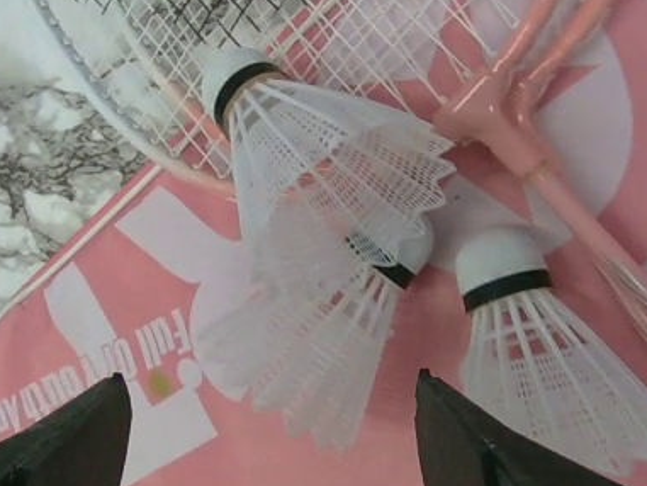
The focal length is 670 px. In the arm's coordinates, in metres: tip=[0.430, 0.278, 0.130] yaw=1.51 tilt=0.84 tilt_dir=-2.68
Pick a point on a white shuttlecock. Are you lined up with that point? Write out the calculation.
White shuttlecock: pixel (540, 371)
Going straight down, the gripper lands at: (416, 320)
Offset right in the image ≈ 0.048 m
Offset up in the image ≈ -0.003 m
Image right, in the arm's axes = (cos(yaw), sin(yaw)) = (cos(1.51), sin(1.51)) = (0.061, 0.998)
Image up, in the arm's axes = (-sin(yaw), cos(yaw)) = (-0.998, 0.061)
Move = offset right × image right + offset up × image up = 0.048 × (0.061, 0.998) + (-0.003) × (-0.998, 0.061) = (0.006, 0.048) m
Target = tip + move = (0.430, 0.278) + (0.006, 0.048) = (0.436, 0.326) m
Distance to move = √(0.006² + 0.048²) = 0.048 m
Lined up (within 0.02 m)? 0.048 ≥ 0.02, so no
